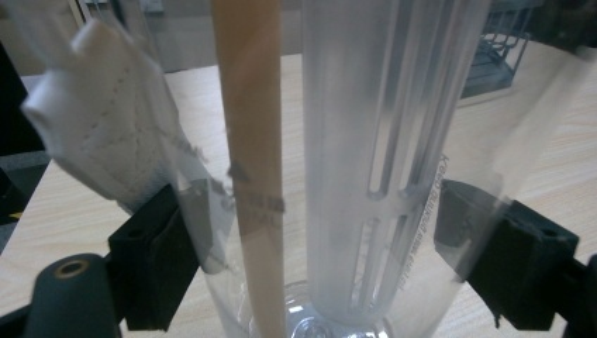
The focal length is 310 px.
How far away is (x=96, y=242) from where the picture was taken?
0.602ft

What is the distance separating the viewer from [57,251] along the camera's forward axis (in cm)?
17.8

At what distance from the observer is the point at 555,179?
236 millimetres

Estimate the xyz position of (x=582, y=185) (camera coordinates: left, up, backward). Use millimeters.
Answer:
(-216, -12, -231)

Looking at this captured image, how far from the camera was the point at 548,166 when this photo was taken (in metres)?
0.25

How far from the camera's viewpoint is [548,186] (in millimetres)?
228

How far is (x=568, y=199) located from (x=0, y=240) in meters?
1.37

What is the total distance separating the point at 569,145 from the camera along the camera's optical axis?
0.28m

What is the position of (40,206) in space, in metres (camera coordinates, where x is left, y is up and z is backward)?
(0.178, -0.026, -0.209)

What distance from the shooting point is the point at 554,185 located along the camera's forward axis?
0.23m

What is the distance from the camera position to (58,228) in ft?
0.63
